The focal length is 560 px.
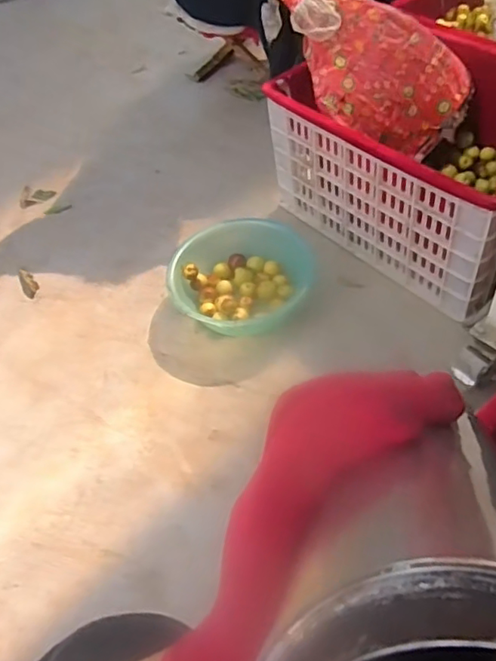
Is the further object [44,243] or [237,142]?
[237,142]

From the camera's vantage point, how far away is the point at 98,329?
110.9 centimetres

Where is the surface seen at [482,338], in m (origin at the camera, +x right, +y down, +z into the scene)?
(0.357, 0.011, 0.845)

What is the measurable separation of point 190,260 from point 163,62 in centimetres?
95.8

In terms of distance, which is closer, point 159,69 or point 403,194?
point 403,194

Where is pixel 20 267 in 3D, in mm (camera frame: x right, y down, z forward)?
(-508, -144, 1256)

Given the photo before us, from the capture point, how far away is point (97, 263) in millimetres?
1237

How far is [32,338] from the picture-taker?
111.8cm

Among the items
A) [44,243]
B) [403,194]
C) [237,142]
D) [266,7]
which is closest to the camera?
[403,194]

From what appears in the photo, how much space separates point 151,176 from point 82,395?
62.1 centimetres

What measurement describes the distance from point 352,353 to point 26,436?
0.574 meters

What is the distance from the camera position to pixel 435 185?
0.861 m

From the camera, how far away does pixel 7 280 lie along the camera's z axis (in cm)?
123.2

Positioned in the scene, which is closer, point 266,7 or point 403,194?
point 403,194

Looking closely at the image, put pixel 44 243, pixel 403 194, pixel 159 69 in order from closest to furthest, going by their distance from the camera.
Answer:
pixel 403 194 < pixel 44 243 < pixel 159 69

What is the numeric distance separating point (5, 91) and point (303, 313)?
4.490 ft

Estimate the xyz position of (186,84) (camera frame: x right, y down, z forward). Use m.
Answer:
(-0.184, -0.743, 1.652)

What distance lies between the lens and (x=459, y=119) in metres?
1.078

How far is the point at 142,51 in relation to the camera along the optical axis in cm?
178.7

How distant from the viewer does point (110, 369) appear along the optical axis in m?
1.047

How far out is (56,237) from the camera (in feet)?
4.282

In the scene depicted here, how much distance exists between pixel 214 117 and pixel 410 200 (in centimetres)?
80.0

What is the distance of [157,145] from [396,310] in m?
0.837
